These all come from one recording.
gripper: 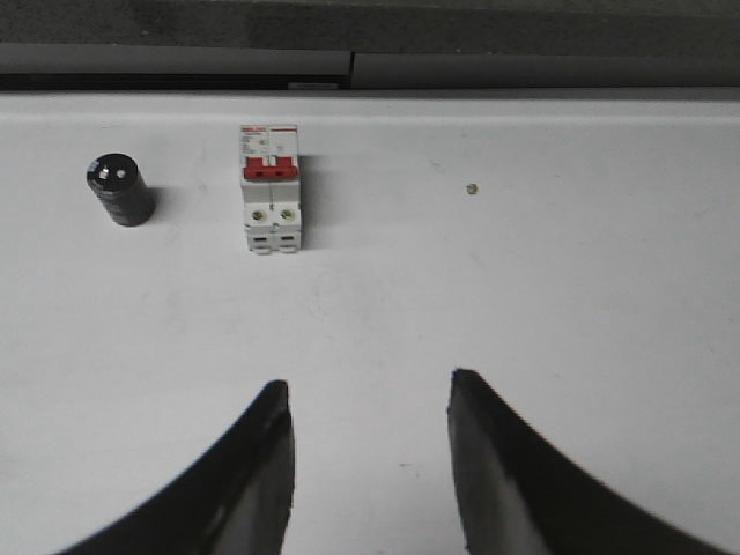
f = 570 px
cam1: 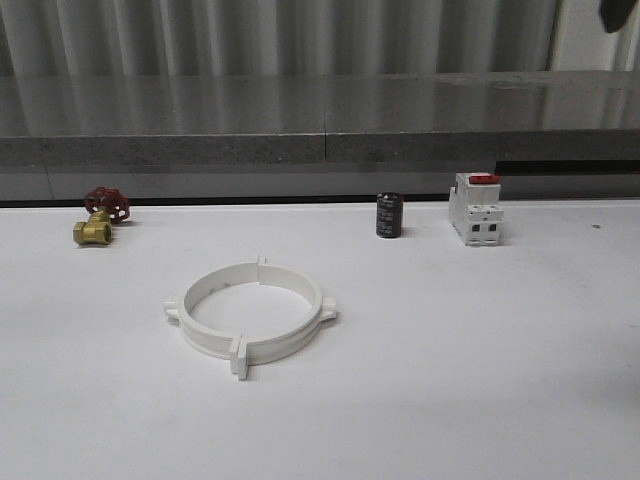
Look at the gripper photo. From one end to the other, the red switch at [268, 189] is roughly 8.4 cm.
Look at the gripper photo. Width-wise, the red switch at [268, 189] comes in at 3.5 cm.
